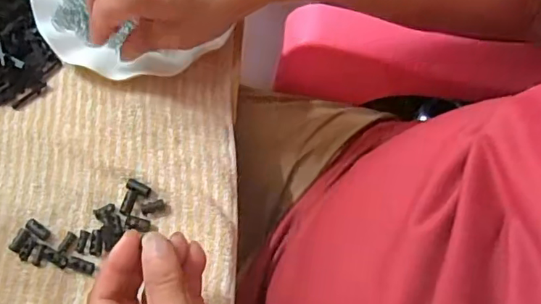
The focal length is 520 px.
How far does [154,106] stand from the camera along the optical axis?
42.3cm

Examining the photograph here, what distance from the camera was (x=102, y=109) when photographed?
41.9 cm

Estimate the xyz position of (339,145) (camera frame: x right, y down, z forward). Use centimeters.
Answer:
(5.9, -0.5, 48.2)

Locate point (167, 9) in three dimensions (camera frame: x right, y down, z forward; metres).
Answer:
(-0.071, -0.096, 0.351)

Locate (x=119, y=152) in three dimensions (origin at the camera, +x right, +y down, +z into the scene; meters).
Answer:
(-0.121, 0.000, 0.400)

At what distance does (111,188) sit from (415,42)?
28.6 cm

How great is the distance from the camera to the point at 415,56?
485 millimetres

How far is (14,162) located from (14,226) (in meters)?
0.06

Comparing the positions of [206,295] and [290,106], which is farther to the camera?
[290,106]

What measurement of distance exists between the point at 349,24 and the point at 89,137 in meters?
0.24

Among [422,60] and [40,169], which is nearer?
[40,169]

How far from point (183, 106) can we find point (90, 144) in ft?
0.27

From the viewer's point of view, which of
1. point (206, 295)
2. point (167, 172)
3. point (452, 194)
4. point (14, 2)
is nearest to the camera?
point (452, 194)

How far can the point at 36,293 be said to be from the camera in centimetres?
34.6

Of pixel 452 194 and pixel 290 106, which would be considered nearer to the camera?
pixel 452 194

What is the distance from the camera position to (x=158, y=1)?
0.34 metres

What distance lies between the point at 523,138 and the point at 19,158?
345 millimetres

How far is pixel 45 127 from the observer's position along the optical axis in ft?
1.34

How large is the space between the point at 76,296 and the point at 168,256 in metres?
0.11

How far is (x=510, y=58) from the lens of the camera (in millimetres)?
476

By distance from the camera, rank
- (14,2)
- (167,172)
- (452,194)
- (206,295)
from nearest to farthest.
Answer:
(452,194) → (206,295) → (167,172) → (14,2)

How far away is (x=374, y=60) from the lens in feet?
1.61

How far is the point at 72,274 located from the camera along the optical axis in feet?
1.16
